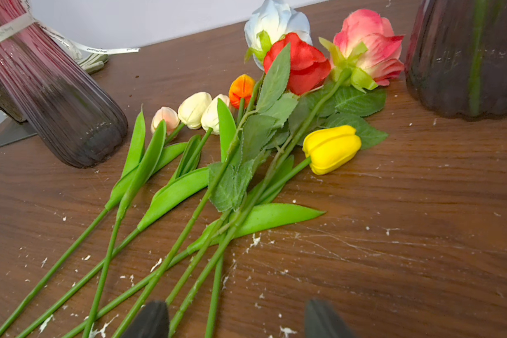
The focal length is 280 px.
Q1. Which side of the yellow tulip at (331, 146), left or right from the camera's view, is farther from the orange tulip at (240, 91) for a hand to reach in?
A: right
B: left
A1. A

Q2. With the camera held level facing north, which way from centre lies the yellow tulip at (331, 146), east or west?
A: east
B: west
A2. A

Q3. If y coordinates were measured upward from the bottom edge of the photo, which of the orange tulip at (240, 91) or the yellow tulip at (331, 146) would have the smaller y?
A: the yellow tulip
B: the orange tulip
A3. A

